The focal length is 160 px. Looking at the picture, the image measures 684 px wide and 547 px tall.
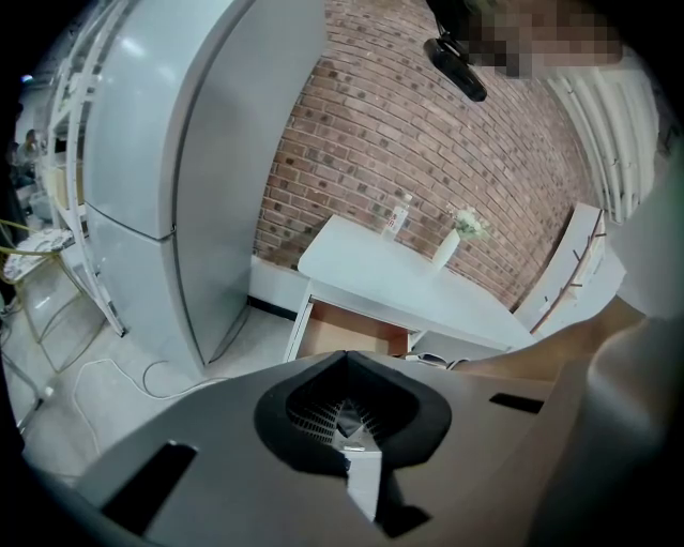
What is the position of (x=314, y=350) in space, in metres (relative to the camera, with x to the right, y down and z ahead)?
(-0.073, 0.202, 0.396)

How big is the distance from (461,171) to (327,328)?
950mm

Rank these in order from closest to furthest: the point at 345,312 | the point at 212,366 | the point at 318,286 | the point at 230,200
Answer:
the point at 318,286 < the point at 345,312 < the point at 230,200 < the point at 212,366

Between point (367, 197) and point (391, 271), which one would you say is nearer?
point (391, 271)

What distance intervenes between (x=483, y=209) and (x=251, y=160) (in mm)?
1136

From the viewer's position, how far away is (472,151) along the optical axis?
0.564 meters

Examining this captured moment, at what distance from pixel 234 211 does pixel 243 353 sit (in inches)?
27.03

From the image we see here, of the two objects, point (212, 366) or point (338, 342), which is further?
point (212, 366)

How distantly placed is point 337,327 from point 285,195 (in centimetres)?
64.6

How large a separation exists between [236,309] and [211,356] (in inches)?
11.33

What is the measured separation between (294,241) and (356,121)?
0.649 meters

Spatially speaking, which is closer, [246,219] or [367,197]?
[246,219]

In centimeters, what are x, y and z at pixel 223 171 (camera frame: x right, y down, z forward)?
(-31.3, -26.7, 32.6)

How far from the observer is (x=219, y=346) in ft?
2.208

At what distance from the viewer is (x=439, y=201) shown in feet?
2.322

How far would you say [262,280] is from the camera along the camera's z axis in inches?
35.53

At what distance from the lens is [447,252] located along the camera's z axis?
2.206ft

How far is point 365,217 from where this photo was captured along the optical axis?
0.763 m

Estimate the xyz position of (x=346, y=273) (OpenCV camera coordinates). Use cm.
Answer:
(0.8, 0.0, 28.8)

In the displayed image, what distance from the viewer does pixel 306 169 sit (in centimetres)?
65.5

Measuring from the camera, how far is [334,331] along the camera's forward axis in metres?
0.444

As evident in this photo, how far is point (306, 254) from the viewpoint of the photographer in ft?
0.919

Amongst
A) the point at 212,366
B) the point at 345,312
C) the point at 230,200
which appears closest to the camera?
the point at 345,312
